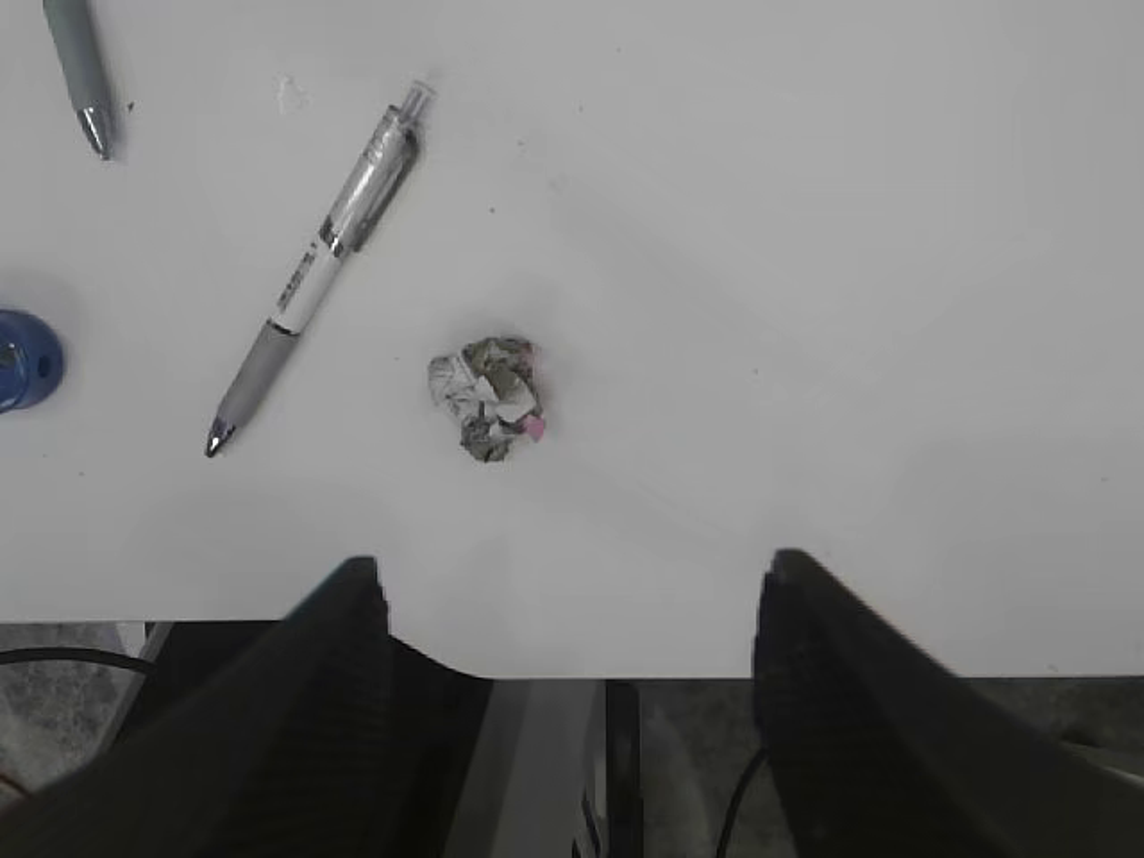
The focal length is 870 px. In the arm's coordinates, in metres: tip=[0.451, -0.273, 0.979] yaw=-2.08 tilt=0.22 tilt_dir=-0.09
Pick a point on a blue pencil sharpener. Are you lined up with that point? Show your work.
Blue pencil sharpener: pixel (29, 344)
Spot straight below the gripper: (606, 345)
Offset right in the picture ~ -0.201 m
Offset up in the picture ~ 0.000 m
Picture right, in the arm's axes = (cos(yaw), sin(yaw)) = (cos(-2.08), sin(-2.08)) = (-0.487, -0.873)
Picture up, in the arm's axes = (-sin(yaw), cos(yaw)) = (0.873, -0.487)
Move = offset right * picture right + offset up * picture up = -0.201 * (-0.487, -0.873) + 0.000 * (0.873, -0.487) = (0.098, 0.175) m
New position = tip + move = (0.451, -0.273) + (0.098, 0.175) = (0.549, -0.098) m
Length of the move = sqrt(0.098**2 + 0.175**2) = 0.201 m
Lined up (within 0.02 m)? 0.201 >= 0.02, so no
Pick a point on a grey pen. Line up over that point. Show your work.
Grey pen: pixel (386, 159)
Spot straight below the gripper: (606, 345)
Offset right in the picture ~ -0.074 m
Offset up in the picture ~ 0.062 m
Picture right, in the arm's axes = (cos(yaw), sin(yaw)) = (cos(-2.08), sin(-2.08)) = (-0.487, -0.873)
Picture up, in the arm's axes = (-sin(yaw), cos(yaw)) = (0.873, -0.487)
Move = offset right * picture right + offset up * picture up = -0.074 * (-0.487, -0.873) + 0.062 * (0.873, -0.487) = (0.090, 0.034) m
New position = tip + move = (0.451, -0.273) + (0.090, 0.034) = (0.541, -0.239) m
Length of the move = sqrt(0.090**2 + 0.034**2) = 0.096 m
Lined up before moving (within 0.02 m)? 0.096 >= 0.02, so no
